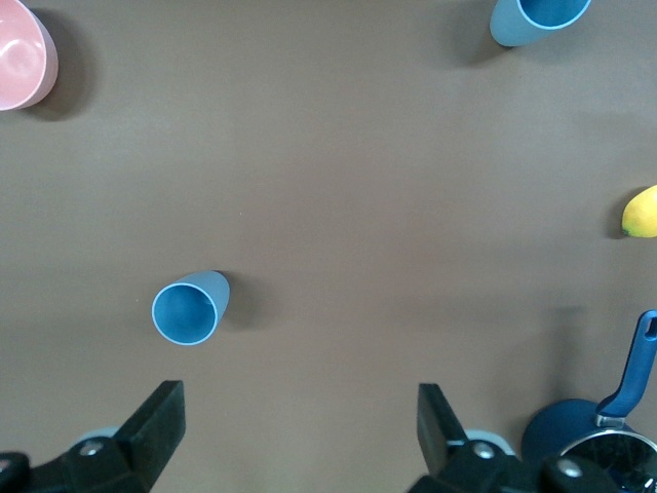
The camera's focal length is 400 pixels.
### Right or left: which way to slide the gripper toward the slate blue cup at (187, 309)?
Left.

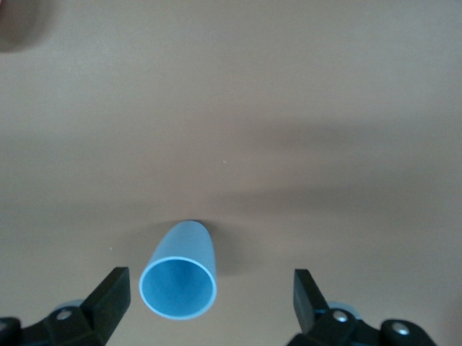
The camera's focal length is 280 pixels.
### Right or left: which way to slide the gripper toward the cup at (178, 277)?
Left.

